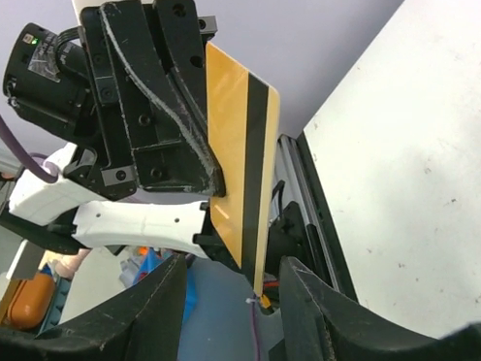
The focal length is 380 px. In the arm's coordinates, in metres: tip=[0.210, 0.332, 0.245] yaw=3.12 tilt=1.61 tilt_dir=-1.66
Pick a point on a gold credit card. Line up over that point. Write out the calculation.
Gold credit card: at (242, 104)
Spot straight below the gripper: (253, 271)
Error right in the image ~ 0.051 m, after correcting for the viewing angle (in raw pixels, the point is left of the landing spot)
Error up in the image ~ 0.022 m
Image right, in the arm's axes = (cos(yaw), sin(yaw)) = (cos(3.12), sin(3.12)) = (-1.000, 0.022)
Image up, in the arm's axes = (-sin(yaw), cos(yaw)) = (-0.022, -1.000)
Move = error right * image right + error up * image up = 0.051 * (-1.000, 0.022) + 0.022 * (-0.022, -1.000) = (-0.051, -0.021) m
Goal = tip + move = (0.210, 0.332) + (-0.051, -0.021) = (0.159, 0.311) m
Length of the move = sqrt((-0.051)**2 + (-0.021)**2) = 0.055 m
Lined up before moving (within 0.02 m)? 0.055 >= 0.02, so no
